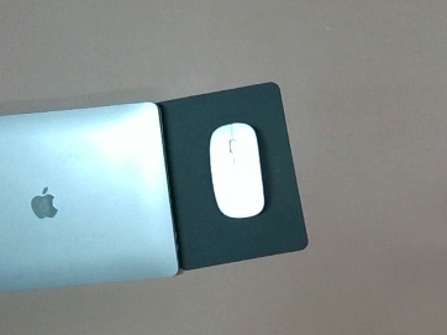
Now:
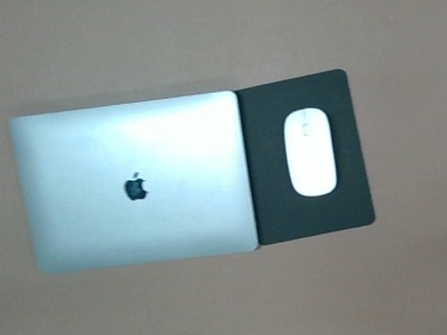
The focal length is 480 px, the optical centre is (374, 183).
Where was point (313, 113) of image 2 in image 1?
[241, 128]
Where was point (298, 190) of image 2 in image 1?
[223, 212]
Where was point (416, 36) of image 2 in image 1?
[354, 50]
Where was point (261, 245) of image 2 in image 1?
[182, 270]
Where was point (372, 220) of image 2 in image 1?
[304, 245]
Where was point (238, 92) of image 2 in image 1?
[161, 104]
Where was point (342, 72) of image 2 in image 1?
[275, 85]
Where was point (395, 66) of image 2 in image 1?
[332, 80]
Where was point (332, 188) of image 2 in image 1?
[261, 210]
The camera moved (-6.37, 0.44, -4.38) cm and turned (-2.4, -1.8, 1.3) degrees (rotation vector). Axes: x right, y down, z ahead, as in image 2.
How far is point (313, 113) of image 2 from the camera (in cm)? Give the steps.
Match in image 1: (241, 128)
Lens distortion: small
Corrected for the turn = (241, 128) rotated by (2.4, 1.8, -1.3) degrees = (255, 111)
Parallax in x = 255 - 313 = -58 px
Pixels from centre = 255 - 374 = -119 px
Depth = (focal length * move right - pixels from centre * move ahead) / parallax = (480 * (-6.37) - (-119) * (-4.38)) / (-58) = (-3057.6 - 521.22) / (-58) = -3578.82 / (-58) = 61.7 cm
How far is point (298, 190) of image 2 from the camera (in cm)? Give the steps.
Match in image 1: (223, 212)
Lens distortion: small
Corrected for the turn = (223, 212) rotated by (2.4, 1.8, -1.3) degrees = (240, 195)
Parallax in x = 240 - 298 = -58 px
Pixels from centre = 240 - 374 = -134 px
Depth = (focal length * move right - pixels from centre * move ahead) / parallax = (480 * (-6.37) - (-134) * (-4.38)) / (-58) = (-3057.6 - 586.92) / (-58) = -3644.52 / (-58) = 62.8 cm
